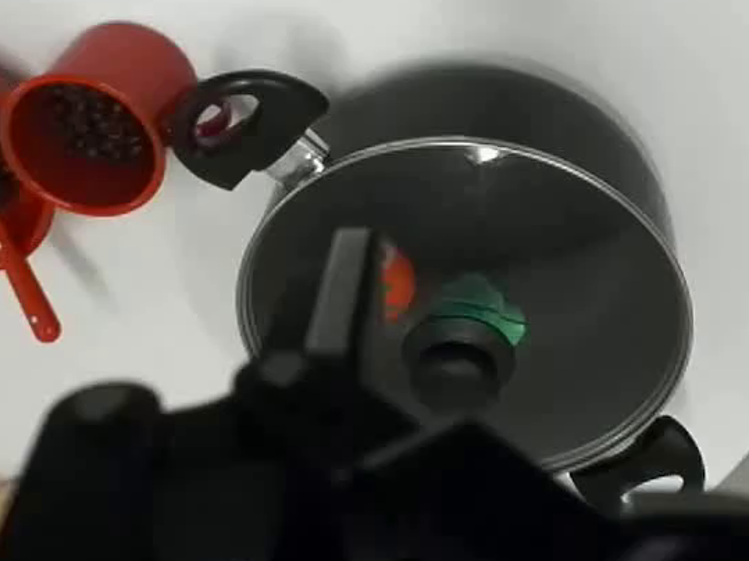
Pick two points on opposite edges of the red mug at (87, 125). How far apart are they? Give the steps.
True span ≈ 10.9 cm
Endpoints: (61, 206), (121, 23)
Span in the image = sqrt((121 - 61)^2 + (206 - 23)^2) = 193 px
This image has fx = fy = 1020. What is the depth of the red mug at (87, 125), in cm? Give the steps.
Depth = focal length * true span / span in the image = 1020 * 10.9 / 193 = 57.6 cm
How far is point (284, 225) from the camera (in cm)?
54.6
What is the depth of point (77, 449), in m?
0.102
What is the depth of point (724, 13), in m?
0.564
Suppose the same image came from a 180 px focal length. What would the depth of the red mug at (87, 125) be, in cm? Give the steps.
Depth = focal length * true span / span in the image = 180 * 10.9 / 193 = 10.2 cm
